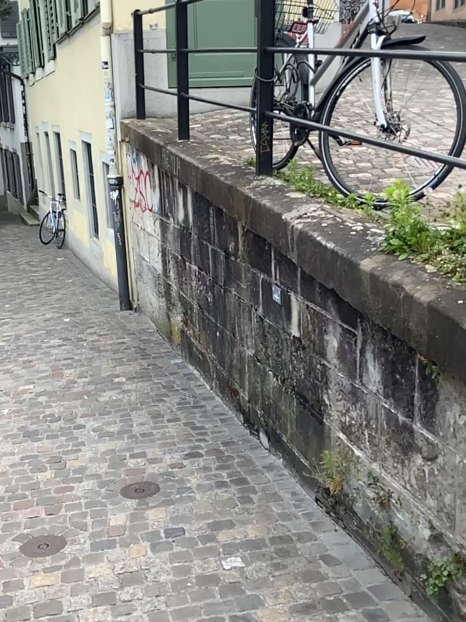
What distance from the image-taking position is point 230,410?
4.87 meters

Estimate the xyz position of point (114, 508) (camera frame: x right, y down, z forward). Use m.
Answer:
(-0.53, 0.89, 3.58)

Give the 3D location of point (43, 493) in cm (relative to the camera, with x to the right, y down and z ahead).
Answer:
(-91, 87, 377)

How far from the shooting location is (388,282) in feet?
8.35

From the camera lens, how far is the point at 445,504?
249 centimetres

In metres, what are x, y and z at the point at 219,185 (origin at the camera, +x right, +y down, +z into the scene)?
(-0.07, -0.67, 4.28)

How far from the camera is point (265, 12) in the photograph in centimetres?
394

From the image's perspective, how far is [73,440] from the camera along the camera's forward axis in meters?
4.44

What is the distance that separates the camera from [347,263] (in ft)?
9.17

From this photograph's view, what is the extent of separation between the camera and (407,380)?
2.65m

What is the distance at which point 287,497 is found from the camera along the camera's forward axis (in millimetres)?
3603

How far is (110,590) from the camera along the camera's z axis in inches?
114
